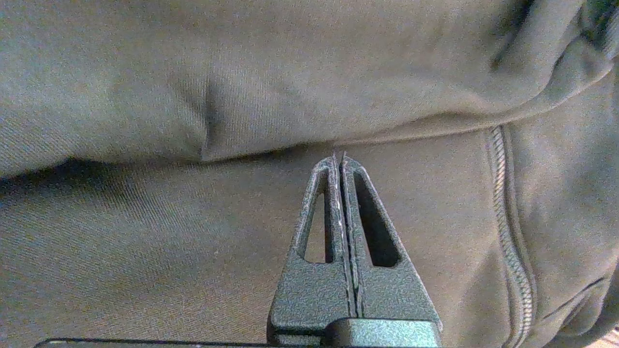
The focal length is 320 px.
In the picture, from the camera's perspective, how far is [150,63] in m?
0.101

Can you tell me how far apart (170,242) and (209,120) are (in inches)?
1.73

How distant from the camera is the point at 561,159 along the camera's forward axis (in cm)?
21.5

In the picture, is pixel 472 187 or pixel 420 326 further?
pixel 472 187

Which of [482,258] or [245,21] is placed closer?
[245,21]

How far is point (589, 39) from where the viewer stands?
199mm

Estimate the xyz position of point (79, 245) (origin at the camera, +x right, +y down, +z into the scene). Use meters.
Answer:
(-0.069, 0.020, 0.093)

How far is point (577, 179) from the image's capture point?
8.79 inches

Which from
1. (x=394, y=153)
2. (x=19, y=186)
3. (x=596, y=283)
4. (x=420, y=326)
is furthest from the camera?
(x=596, y=283)

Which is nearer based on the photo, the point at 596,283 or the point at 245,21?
the point at 245,21

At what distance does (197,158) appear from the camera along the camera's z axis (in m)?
0.110

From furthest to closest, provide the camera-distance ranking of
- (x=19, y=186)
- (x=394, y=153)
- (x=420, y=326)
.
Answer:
(x=394, y=153) → (x=19, y=186) → (x=420, y=326)

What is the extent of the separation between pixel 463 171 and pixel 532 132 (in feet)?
0.235

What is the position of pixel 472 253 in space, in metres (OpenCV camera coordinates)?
(0.093, 0.043, 0.179)

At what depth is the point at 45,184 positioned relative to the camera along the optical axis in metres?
0.094

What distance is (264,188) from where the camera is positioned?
12.4 centimetres

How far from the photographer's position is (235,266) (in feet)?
0.392

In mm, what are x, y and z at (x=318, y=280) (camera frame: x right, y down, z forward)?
(2, 25, 77)

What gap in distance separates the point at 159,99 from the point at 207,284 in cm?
6.6

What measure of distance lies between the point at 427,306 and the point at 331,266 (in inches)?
0.97

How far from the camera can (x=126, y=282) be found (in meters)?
0.100

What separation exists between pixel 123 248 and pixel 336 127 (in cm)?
8.5

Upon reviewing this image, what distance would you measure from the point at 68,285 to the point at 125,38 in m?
0.077
